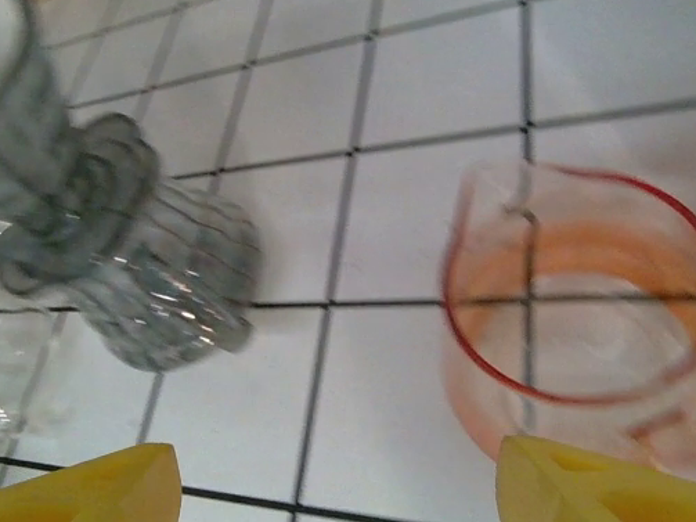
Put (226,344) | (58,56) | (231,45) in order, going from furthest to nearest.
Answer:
(58,56) → (231,45) → (226,344)

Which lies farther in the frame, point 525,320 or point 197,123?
point 197,123

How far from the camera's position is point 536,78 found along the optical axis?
12.10 inches

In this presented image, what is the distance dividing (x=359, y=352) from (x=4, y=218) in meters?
0.16

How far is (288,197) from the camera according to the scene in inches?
13.17

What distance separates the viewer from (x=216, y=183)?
365 mm

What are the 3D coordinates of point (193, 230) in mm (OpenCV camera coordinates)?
(-76, -15, 265)

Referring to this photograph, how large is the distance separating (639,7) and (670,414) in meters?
0.22

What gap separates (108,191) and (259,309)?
10.5 cm

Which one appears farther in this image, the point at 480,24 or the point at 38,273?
the point at 480,24

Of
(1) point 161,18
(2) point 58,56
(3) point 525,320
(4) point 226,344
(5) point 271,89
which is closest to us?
(3) point 525,320

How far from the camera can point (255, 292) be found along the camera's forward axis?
30.9 cm

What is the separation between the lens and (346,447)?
0.25m

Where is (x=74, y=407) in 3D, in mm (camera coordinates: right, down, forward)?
(-165, 88, 319)

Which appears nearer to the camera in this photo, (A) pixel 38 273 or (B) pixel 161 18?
(A) pixel 38 273

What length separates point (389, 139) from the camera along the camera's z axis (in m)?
0.33

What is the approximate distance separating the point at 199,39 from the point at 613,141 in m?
0.34

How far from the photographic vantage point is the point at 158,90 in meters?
0.45

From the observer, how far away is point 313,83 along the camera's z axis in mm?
377

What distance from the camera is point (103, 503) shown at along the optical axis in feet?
0.22

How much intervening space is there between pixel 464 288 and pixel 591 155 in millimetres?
92

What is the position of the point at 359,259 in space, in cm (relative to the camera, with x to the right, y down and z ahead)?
(0.6, -0.1, 29.4)

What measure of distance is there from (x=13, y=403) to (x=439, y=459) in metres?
0.27
